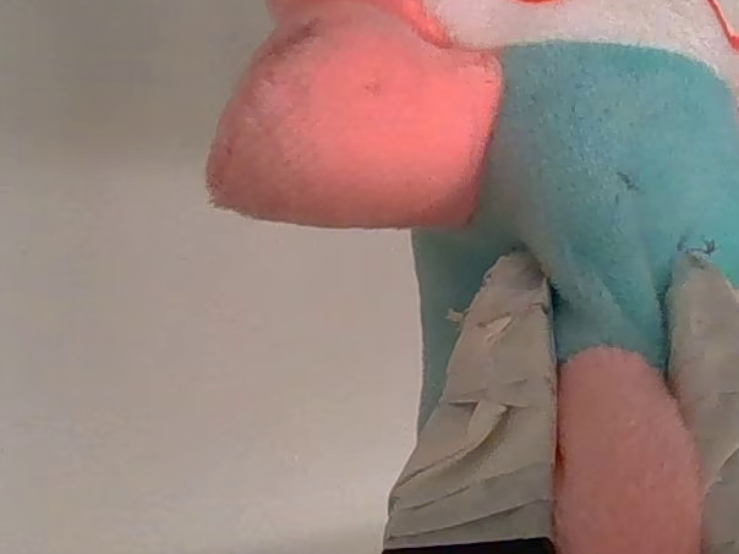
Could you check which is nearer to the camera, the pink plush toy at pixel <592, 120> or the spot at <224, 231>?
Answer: the pink plush toy at pixel <592, 120>
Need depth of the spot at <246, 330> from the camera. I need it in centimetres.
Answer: 29.5 centimetres
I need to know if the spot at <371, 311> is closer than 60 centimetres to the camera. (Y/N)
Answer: Y
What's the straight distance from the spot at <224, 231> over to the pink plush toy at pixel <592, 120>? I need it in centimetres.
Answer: 19.7 centimetres
